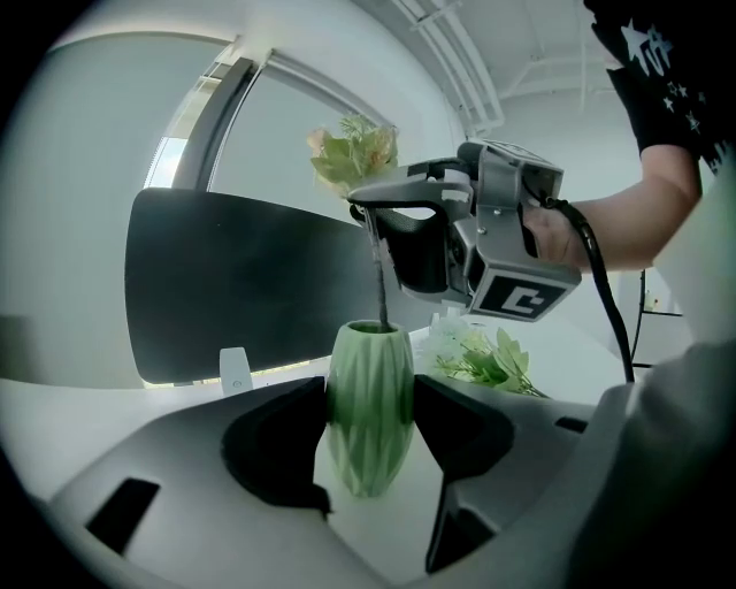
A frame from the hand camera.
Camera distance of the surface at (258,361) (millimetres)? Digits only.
212
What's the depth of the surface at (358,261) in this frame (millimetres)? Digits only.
316
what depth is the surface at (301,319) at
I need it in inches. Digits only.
10.0
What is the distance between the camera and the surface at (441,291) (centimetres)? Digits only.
13.8
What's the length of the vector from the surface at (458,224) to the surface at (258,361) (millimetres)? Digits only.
279
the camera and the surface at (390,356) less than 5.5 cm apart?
No
